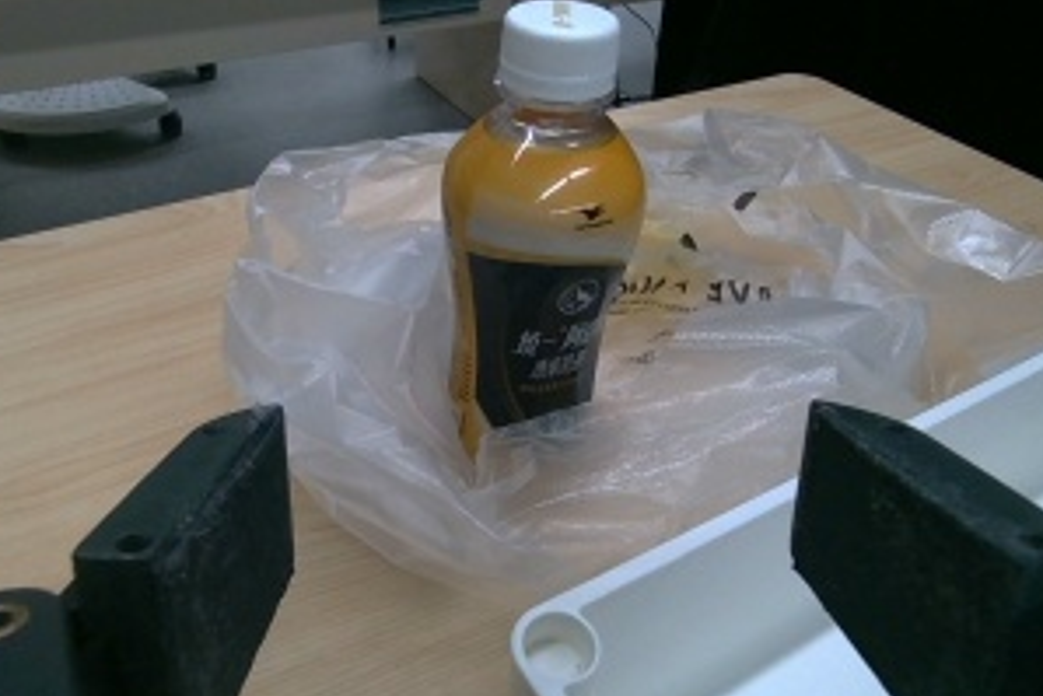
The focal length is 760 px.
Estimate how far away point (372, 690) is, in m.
0.23
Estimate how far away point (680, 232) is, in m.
0.34
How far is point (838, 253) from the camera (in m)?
0.34
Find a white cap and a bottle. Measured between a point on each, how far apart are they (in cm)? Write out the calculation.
White cap: at (561, 33), depth ~ 18.1 cm
Bottle: at (544, 180), depth ~ 19.8 cm
Difference across the image ~ 3.1 cm
Depth difference = 19.8 - 18.1 = 1.7 cm
Straight-line distance = sqrt(difference across the image**2 + depth difference**2) = sqrt(3.1**2 + 1.7**2) = 3.5 cm
